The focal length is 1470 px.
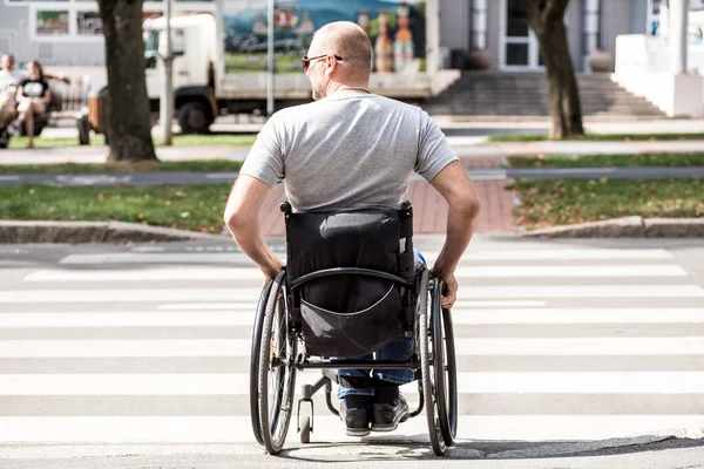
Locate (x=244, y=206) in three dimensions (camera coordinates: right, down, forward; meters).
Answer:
(-0.39, -0.10, 5.28)

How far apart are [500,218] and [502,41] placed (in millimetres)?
28837

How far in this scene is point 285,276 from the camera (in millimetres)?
5336

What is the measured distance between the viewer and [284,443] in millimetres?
5750

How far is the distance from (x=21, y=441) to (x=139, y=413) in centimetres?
69

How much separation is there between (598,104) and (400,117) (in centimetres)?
3105

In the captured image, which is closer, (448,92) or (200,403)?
(200,403)

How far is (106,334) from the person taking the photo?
28.6 ft

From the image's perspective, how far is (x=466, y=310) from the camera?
370 inches

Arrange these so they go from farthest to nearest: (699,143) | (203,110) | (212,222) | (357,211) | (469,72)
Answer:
(469,72)
(203,110)
(699,143)
(212,222)
(357,211)

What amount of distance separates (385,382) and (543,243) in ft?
24.8

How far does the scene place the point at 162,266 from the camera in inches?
462

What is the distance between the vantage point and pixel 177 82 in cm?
3212

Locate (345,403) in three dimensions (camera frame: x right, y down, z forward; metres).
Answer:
(-0.02, 0.66, 5.68)

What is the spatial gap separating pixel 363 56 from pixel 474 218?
0.72m

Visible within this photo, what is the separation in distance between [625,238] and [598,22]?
98.8 ft

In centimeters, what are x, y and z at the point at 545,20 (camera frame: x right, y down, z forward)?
(336, -373, 2555)

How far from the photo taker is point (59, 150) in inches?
963

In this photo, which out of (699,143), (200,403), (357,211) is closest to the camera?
(357,211)

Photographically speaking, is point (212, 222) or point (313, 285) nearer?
point (313, 285)

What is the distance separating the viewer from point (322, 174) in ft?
17.4

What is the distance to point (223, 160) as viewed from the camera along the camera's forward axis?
67.7ft
